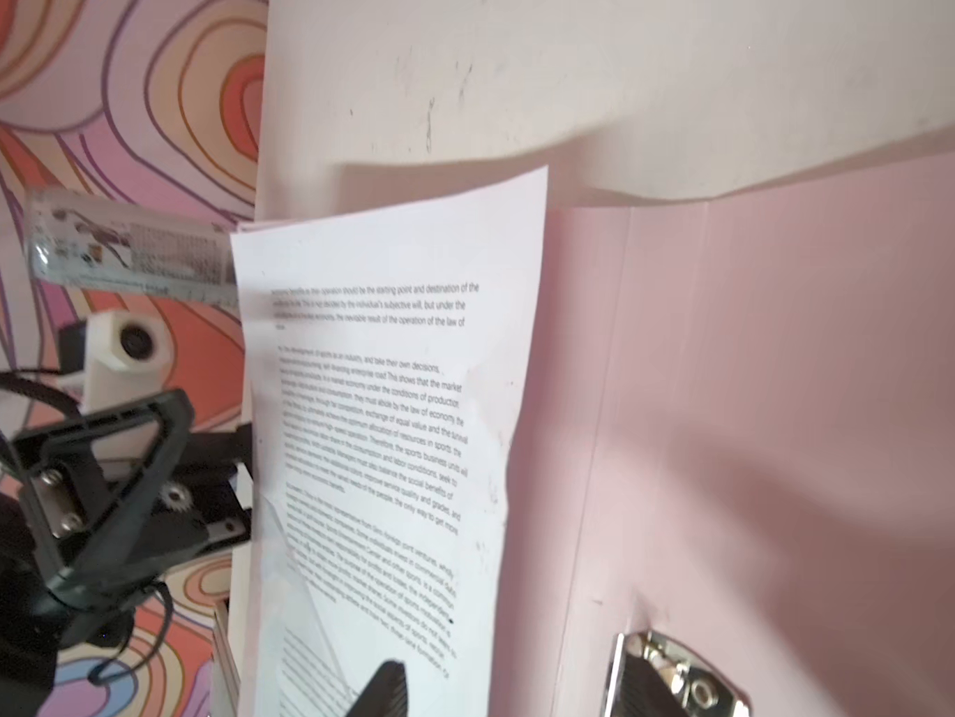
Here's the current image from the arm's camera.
If a detector's box slid from the files onto the small bottle located at column 130, row 250 by mistake, did it slide right or left?
(A) left
(B) right
Answer: (A)
Shifting the small bottle located at column 130, row 250 which way, right or left in the camera view, would widen the horizontal gap between it and the files?
(A) right
(B) left
Answer: (B)
Considering only the files and the small bottle located at column 130, row 250, is the files in the foreground or the background?
(A) the foreground
(B) the background
Answer: (A)
Would the small bottle located at column 130, row 250 need a longer hook than the files to pull it in to the camera?
(A) yes
(B) no
Answer: (A)
